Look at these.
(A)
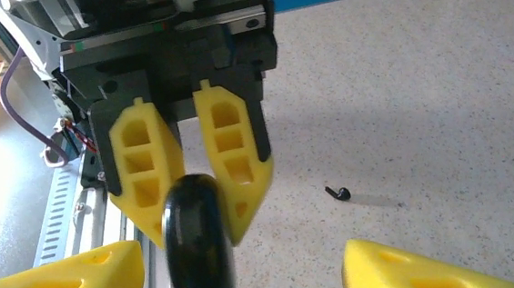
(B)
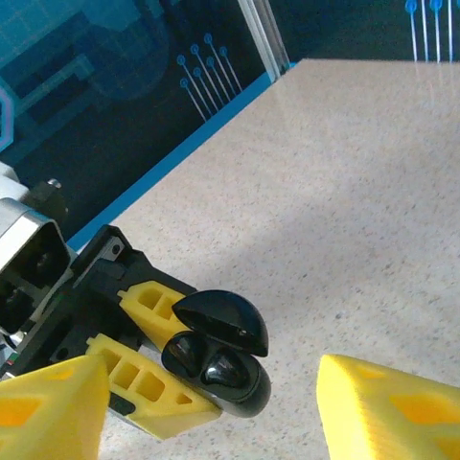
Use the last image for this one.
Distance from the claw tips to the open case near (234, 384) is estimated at 5.4 centimeters.
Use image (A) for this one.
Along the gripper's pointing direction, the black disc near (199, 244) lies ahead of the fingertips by 1.3 centimeters.
